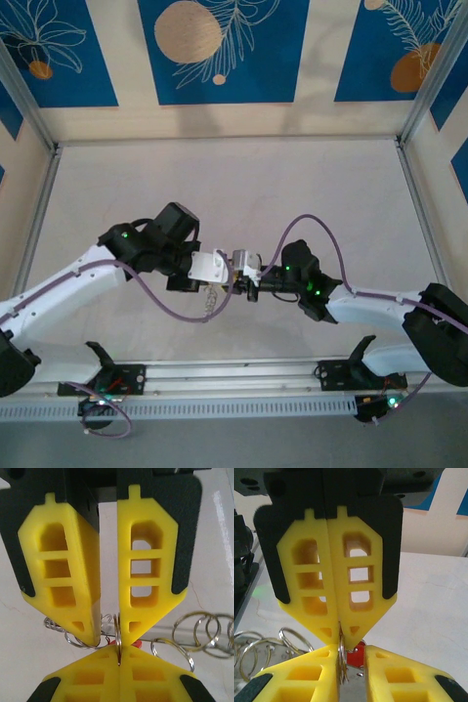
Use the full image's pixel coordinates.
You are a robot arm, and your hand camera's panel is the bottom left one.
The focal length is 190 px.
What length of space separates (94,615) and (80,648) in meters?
0.216

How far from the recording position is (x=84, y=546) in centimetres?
7.5

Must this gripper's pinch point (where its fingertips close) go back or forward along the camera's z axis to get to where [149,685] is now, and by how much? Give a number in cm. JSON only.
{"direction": "back", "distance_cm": 3.5}

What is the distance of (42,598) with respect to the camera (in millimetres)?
76

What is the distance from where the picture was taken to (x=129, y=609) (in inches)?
2.98

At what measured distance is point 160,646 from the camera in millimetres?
258

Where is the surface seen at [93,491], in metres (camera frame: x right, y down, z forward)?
(-0.012, -0.047, 0.095)

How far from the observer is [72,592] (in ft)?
0.272

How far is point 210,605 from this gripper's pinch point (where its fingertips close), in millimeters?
195

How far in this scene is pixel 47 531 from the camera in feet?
0.221

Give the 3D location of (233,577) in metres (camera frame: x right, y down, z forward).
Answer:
(0.150, -0.009, 0.244)

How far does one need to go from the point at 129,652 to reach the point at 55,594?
40 millimetres

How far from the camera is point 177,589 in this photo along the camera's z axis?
0.071 meters

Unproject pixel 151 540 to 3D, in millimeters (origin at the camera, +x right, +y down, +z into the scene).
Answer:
(14, -18, 77)

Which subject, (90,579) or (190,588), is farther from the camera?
(190,588)

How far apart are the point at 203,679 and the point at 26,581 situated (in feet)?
0.836

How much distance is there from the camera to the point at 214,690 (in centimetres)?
23.9

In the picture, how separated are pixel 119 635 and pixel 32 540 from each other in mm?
52

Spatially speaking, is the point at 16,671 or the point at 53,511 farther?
the point at 16,671

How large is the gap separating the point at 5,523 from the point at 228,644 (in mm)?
267

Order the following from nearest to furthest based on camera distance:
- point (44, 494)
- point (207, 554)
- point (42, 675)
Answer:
1. point (44, 494)
2. point (207, 554)
3. point (42, 675)

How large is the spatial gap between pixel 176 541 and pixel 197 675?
0.238 m

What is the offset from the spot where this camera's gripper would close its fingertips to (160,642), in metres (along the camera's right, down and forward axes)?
(0.056, 0.043, 0.164)

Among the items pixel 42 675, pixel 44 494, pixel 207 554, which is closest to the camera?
pixel 44 494

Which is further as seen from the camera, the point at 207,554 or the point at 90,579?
the point at 207,554

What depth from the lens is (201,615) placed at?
0.248m

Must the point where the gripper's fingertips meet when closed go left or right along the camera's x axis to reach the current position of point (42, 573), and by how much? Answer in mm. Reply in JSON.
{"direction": "left", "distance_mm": 30}
